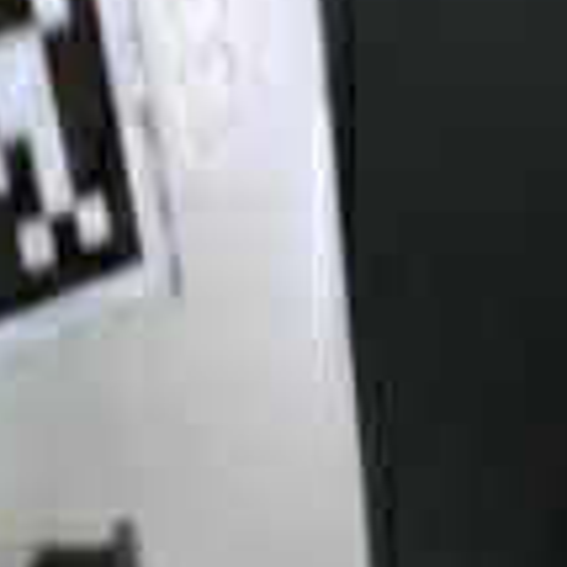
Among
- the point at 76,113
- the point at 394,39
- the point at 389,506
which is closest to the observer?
the point at 76,113

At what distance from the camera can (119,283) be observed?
8.5 centimetres

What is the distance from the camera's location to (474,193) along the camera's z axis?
0.322 meters

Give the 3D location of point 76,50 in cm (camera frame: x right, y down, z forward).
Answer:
(-1.8, -1.2, 7.6)

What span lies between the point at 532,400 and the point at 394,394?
0.234 ft

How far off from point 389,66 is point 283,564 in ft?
0.675

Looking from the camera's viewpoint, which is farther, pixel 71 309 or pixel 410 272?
pixel 410 272

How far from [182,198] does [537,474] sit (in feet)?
1.071

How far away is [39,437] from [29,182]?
17mm

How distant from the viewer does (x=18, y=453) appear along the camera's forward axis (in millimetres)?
90

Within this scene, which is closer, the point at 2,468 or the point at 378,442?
the point at 2,468

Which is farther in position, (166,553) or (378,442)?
(378,442)

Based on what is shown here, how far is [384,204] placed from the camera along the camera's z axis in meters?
0.309

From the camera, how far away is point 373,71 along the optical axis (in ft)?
0.958

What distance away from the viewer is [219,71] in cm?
7.9

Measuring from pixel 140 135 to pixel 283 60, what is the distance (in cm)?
1.4

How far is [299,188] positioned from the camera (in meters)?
0.085

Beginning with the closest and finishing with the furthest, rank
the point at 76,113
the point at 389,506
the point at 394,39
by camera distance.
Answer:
the point at 76,113
the point at 394,39
the point at 389,506

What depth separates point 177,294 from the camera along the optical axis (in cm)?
8.6

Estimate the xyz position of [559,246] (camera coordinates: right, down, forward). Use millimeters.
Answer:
(116, -8, 345)

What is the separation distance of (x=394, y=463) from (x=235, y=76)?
27.7 centimetres

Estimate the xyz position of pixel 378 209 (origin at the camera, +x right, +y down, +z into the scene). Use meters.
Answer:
(0.035, -0.015, 0.309)

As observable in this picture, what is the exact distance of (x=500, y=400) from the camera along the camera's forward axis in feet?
1.176
